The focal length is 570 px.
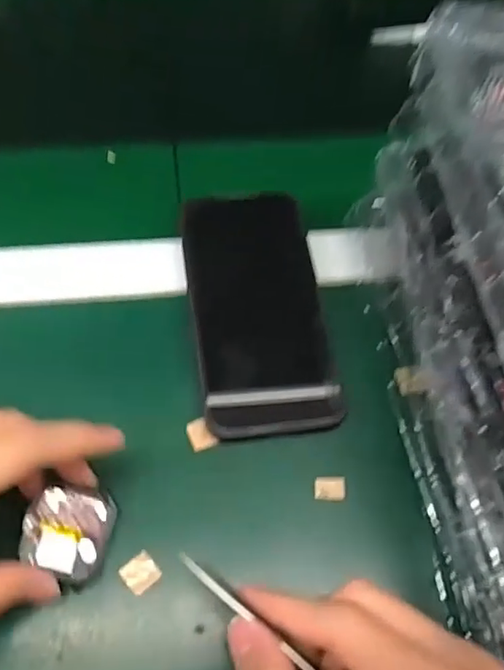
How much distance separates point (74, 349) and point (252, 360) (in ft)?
0.333

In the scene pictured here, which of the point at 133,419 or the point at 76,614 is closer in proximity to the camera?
the point at 76,614

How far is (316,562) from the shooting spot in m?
0.288

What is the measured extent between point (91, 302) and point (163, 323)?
45 millimetres

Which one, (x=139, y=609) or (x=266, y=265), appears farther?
(x=266, y=265)

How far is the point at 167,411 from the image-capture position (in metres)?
0.311

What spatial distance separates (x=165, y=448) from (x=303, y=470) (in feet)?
0.246

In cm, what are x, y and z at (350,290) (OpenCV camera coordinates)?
(6.0, -2.7, 35.3)

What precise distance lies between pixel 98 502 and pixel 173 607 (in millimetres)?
62

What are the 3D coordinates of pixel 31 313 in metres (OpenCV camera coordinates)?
(-0.128, -0.013, 0.329)

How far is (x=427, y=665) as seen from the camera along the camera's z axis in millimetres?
196

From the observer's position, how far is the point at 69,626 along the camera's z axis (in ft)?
0.849

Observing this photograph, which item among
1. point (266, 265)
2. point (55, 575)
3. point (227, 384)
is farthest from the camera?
point (266, 265)

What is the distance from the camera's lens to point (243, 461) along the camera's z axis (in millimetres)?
306

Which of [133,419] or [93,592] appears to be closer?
[93,592]

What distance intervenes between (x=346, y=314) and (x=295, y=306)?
1.24 inches

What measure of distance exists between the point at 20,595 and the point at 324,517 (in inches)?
5.88

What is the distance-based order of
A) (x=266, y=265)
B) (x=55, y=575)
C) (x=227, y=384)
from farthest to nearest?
(x=266, y=265)
(x=227, y=384)
(x=55, y=575)

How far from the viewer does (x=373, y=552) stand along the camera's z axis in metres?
0.287

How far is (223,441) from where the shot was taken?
0.308m

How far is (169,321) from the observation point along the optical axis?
13.10 inches

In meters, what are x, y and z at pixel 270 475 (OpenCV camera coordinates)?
(0.010, 0.075, 0.304)

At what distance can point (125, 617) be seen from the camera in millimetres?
262
